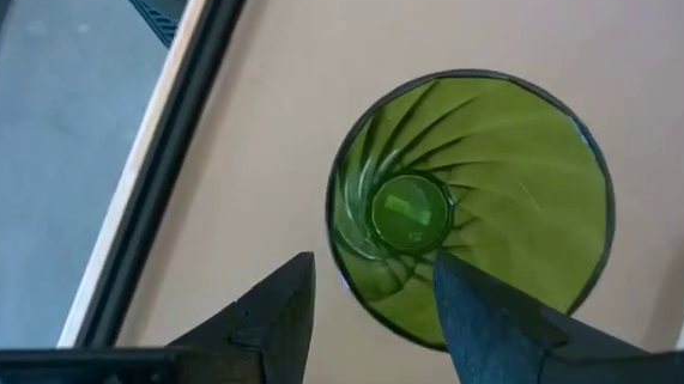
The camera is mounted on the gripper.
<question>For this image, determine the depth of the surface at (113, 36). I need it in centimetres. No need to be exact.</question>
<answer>147 cm</answer>
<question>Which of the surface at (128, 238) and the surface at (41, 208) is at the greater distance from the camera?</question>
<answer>the surface at (41, 208)</answer>
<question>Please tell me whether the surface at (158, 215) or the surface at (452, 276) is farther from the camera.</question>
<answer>the surface at (158, 215)</answer>
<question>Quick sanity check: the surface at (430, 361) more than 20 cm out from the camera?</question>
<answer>yep</answer>
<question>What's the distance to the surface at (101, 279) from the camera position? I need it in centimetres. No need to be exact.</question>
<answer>33 cm</answer>
